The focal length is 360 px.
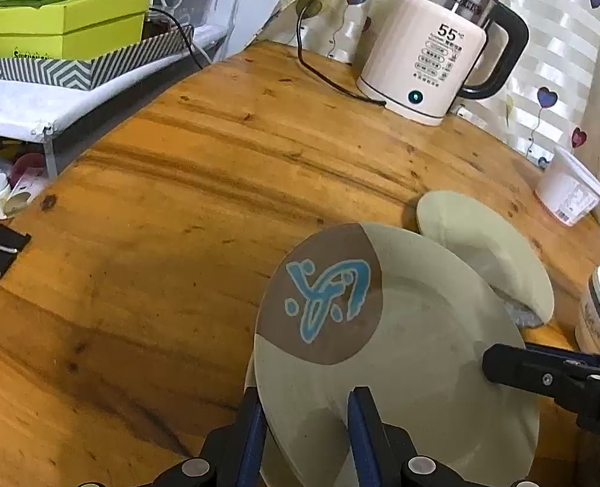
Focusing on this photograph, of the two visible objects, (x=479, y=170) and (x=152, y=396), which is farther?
(x=479, y=170)

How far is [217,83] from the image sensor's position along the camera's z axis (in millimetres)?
389

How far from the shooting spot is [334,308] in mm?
149

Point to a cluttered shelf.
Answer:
(61,32)

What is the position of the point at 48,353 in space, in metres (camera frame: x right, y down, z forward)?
(-0.125, 0.048, 0.139)

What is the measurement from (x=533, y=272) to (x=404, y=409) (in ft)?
0.768

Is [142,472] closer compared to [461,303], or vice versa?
[142,472]

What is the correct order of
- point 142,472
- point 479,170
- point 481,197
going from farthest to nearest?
1. point 479,170
2. point 481,197
3. point 142,472

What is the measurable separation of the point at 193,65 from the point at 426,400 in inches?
23.36

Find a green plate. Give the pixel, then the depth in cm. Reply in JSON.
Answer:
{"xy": [394, 358], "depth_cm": 15.0}

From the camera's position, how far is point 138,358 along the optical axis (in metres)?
0.153

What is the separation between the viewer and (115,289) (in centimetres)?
17.5

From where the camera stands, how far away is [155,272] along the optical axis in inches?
7.47

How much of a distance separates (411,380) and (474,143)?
50.4cm

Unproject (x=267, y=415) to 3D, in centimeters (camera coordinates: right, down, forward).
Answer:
(-1.1, 5.4, 10.3)

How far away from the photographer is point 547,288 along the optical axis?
27.1 cm

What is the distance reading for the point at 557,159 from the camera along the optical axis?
43.9 centimetres

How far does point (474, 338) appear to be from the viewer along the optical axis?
0.564 ft

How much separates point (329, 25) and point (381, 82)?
21.3cm
